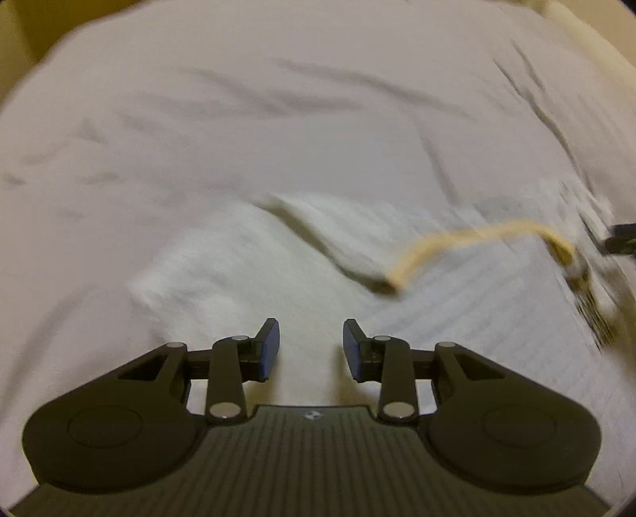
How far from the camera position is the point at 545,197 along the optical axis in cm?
25.7

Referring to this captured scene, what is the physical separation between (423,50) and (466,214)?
1.102ft

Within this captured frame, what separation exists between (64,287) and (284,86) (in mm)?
307

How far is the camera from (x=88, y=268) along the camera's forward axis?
0.658 ft

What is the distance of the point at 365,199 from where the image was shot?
23.8cm

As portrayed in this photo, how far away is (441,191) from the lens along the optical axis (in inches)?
9.99

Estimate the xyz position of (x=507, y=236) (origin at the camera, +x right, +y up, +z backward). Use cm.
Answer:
(17.5, 2.8, -23.2)

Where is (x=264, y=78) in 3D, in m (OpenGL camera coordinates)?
(-0.061, 0.223, -0.298)

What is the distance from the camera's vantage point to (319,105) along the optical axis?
290 millimetres

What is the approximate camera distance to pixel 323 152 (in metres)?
0.263

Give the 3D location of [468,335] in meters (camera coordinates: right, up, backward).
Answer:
(0.111, -0.050, -0.194)

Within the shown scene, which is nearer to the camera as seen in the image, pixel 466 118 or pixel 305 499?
pixel 305 499

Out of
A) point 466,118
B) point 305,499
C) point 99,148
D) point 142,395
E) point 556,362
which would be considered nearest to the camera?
point 305,499

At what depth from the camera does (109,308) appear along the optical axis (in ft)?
0.616

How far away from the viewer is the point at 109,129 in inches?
9.83

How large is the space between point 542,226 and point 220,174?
31.7 cm

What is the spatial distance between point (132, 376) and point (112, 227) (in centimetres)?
19.7

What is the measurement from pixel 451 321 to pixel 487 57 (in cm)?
53.2

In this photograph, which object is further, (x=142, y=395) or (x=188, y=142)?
(x=188, y=142)

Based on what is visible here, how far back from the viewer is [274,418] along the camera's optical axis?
0.203 ft

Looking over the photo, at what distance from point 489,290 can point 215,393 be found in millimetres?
219

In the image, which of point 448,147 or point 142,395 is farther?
point 448,147

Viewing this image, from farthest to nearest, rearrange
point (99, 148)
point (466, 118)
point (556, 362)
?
point (466, 118) → point (99, 148) → point (556, 362)
